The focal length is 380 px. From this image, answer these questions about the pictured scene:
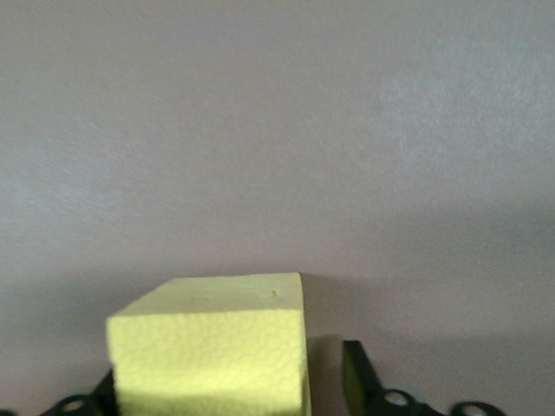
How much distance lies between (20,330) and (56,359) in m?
0.023

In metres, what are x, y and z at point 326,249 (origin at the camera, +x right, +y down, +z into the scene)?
(0.022, 0.018, 0.170)

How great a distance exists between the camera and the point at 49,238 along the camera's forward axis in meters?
0.182

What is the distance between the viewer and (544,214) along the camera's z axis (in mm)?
162

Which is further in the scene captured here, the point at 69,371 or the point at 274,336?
the point at 69,371

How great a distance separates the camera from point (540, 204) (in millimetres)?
163

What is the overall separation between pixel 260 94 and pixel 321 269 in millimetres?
83

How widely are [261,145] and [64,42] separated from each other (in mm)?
108

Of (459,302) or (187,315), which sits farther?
(459,302)

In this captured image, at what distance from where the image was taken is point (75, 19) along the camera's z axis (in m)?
0.181

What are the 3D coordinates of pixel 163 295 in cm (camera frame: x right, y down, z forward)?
(-4.2, 3.3, 14.1)

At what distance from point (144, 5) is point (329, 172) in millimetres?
116

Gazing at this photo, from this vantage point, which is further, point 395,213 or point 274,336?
point 395,213

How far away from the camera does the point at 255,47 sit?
0.568 feet

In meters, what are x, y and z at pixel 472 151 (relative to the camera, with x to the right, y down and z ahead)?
(0.084, -0.024, 0.165)

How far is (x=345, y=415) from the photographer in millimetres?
170

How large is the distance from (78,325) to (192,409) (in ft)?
0.322

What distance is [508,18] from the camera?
0.536 feet

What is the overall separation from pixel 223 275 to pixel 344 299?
0.183ft

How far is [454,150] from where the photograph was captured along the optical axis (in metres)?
0.166

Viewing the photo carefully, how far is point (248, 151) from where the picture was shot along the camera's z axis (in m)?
0.173
